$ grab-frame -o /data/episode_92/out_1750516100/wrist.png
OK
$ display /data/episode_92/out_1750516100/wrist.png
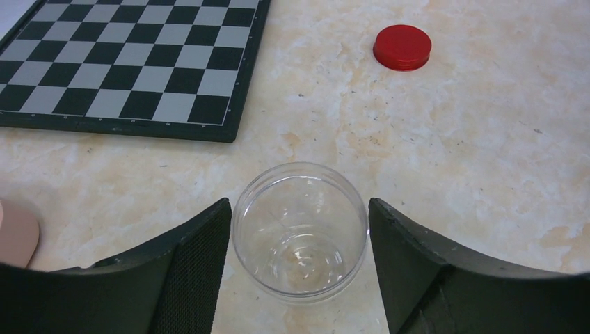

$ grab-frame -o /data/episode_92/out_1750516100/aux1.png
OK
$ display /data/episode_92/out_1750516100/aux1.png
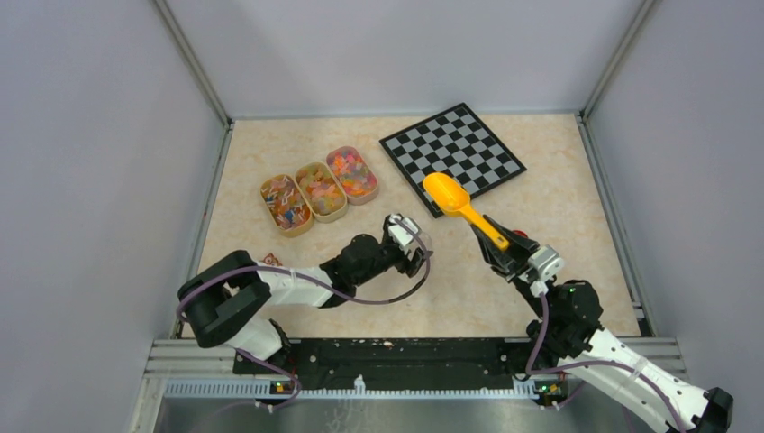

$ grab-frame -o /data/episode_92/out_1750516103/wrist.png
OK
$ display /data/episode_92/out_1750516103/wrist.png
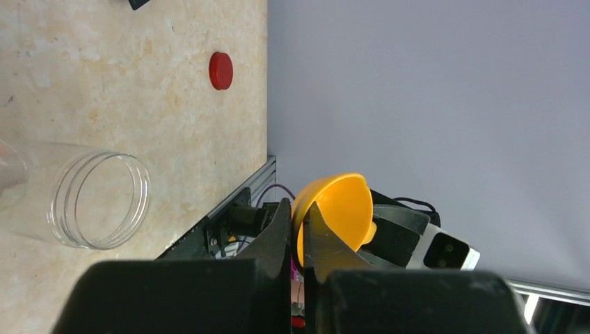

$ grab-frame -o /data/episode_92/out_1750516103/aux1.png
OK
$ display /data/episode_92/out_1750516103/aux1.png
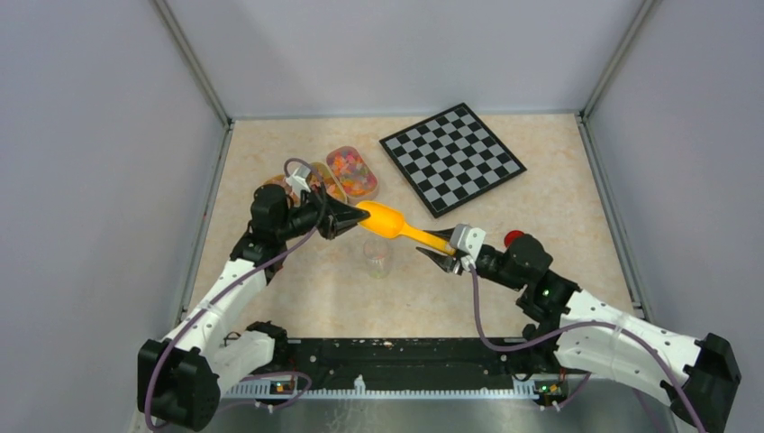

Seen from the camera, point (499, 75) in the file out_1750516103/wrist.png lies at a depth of 69.1 centimeters.
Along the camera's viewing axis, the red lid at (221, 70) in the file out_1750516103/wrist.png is 51.2 centimeters out.
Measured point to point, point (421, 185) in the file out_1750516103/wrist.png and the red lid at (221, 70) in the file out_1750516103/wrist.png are 59.4 centimeters apart.
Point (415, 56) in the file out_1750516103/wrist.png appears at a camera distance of 72.5 centimeters.
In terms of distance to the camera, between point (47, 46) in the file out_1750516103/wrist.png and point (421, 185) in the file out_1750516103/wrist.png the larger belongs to point (421, 185) in the file out_1750516103/wrist.png.
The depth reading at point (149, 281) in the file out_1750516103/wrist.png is 3.2 centimeters.
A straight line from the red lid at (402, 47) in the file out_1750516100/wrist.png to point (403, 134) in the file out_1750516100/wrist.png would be 11.1 centimeters long.
